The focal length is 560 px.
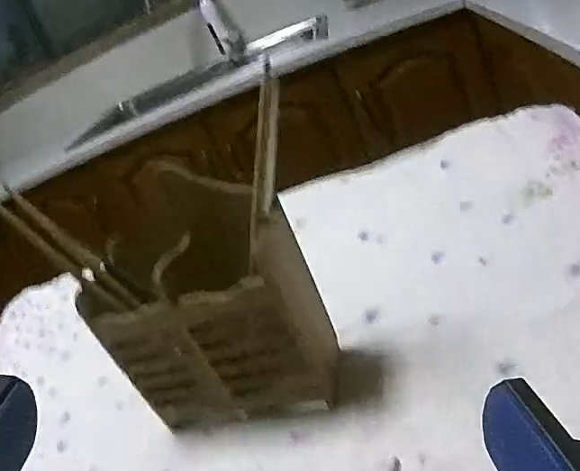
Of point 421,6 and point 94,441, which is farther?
point 421,6

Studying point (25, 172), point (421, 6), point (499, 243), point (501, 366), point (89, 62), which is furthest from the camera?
point (89, 62)

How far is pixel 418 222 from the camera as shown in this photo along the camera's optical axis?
1.771ft

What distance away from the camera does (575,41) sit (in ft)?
2.138

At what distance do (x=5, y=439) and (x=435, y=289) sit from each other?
39.9 centimetres

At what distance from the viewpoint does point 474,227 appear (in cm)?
49.4

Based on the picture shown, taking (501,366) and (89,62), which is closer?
(501,366)

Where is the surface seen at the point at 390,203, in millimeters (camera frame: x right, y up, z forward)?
(108, 34, 592)

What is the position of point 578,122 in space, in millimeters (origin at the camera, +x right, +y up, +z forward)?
(332, 127, 565)

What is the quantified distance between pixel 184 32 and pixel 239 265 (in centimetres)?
163.2

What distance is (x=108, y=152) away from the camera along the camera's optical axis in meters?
1.454

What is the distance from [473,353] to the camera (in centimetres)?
37.1

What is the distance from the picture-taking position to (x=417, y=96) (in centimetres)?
134.6

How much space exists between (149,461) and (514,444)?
0.373 meters

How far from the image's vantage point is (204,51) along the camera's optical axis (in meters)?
1.852

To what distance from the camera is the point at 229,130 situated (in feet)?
4.629

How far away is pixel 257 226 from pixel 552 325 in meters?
0.216

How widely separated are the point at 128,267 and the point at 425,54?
110.0 cm

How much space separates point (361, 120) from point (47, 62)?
1392 millimetres

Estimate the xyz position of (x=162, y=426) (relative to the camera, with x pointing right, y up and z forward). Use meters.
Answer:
(-0.104, -0.160, 0.435)

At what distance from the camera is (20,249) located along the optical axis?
1590mm

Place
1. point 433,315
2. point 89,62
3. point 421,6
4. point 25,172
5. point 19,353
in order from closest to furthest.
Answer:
1. point 433,315
2. point 19,353
3. point 421,6
4. point 25,172
5. point 89,62
